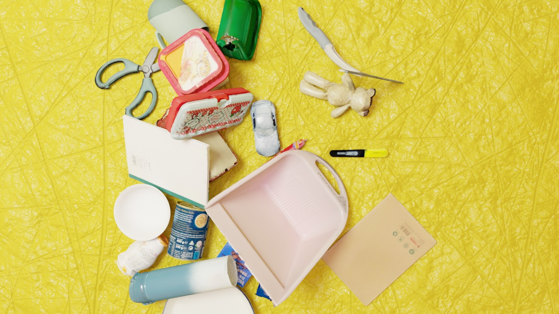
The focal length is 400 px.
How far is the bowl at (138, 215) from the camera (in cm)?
85.0
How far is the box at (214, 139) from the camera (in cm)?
81.7
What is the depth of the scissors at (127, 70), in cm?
86.7
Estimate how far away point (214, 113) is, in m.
0.752
